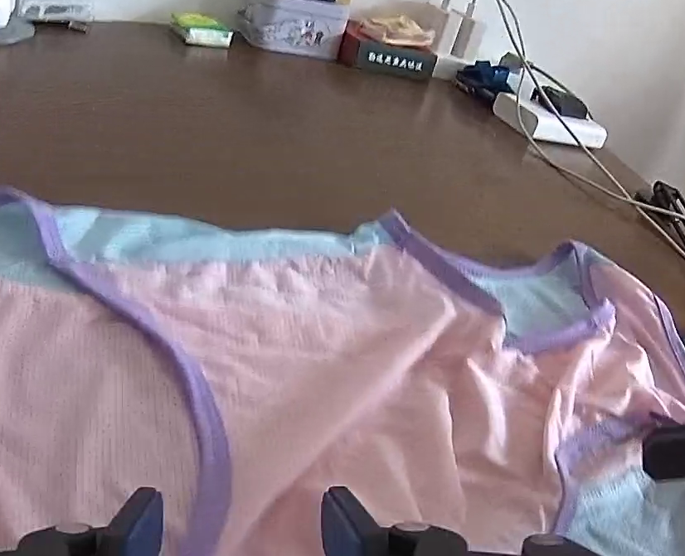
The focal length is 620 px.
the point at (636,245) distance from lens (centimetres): 51
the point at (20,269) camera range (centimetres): 25
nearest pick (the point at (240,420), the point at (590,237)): point at (240,420)
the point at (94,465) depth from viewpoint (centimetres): 18
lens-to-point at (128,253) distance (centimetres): 28
